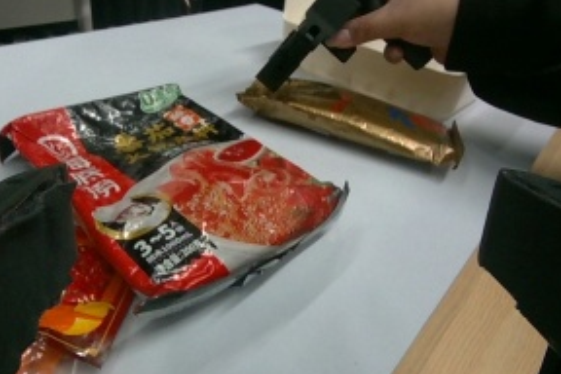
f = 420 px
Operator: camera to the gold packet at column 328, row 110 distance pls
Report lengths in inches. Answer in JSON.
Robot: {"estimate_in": 14.1}
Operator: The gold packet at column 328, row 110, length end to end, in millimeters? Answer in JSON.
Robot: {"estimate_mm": 184}
